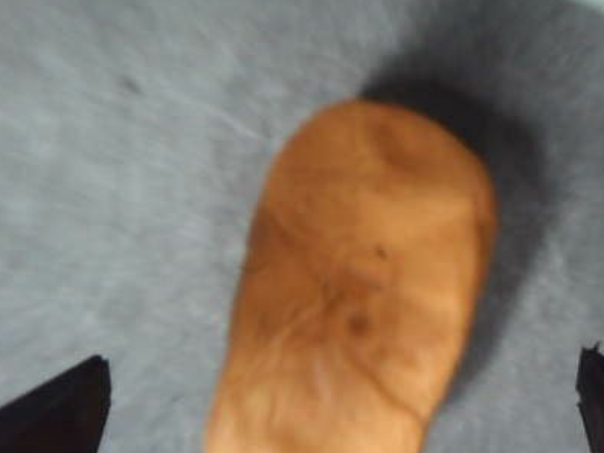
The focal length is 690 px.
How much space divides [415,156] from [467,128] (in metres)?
0.04

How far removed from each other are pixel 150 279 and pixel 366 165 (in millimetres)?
86

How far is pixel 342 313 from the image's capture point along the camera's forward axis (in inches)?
5.10

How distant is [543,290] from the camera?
6.46 inches

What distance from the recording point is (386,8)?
0.534 feet

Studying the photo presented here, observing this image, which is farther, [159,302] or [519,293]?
[159,302]

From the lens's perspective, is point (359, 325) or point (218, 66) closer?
point (359, 325)

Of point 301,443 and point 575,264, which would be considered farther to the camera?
point 575,264

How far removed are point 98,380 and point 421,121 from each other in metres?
0.08

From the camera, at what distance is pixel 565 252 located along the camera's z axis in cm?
16.1

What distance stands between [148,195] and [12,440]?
0.10 meters

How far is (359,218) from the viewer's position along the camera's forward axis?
0.13 m

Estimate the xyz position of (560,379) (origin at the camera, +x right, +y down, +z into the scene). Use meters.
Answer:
(0.063, 0.038, 0.167)

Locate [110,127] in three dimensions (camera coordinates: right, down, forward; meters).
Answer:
(-0.051, -0.027, 0.188)

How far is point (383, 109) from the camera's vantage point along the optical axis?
0.460 ft

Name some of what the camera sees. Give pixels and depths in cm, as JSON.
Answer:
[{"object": "potato", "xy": [351, 310], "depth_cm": 12.9}]

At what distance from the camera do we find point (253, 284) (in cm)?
13.9

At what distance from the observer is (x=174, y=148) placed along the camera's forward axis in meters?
0.18
